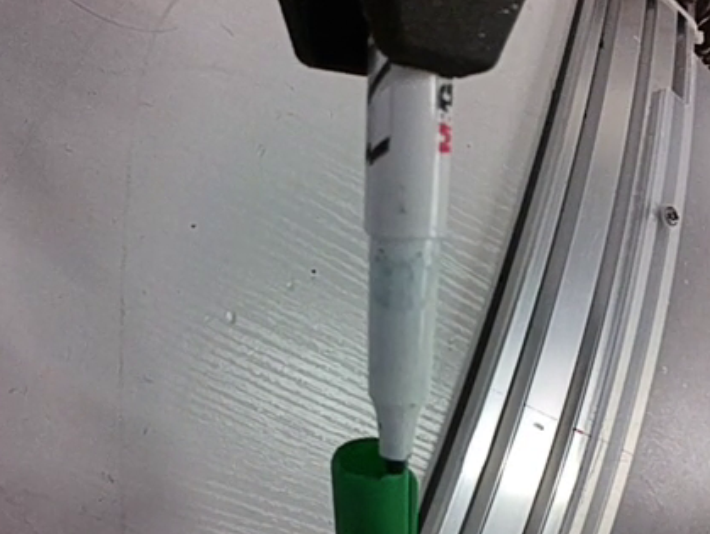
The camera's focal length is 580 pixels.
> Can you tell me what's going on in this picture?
A dark gripper holds a white marker with its tip down at the mouth of a green cap, above a pale surface with metal rails along the right side.
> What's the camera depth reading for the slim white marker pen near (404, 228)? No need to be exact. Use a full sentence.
The camera is 63 mm from the slim white marker pen near (404, 228).
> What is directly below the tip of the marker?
An open, hollow cap
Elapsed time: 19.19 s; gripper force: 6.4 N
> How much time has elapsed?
19.19 s
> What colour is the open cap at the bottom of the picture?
Green
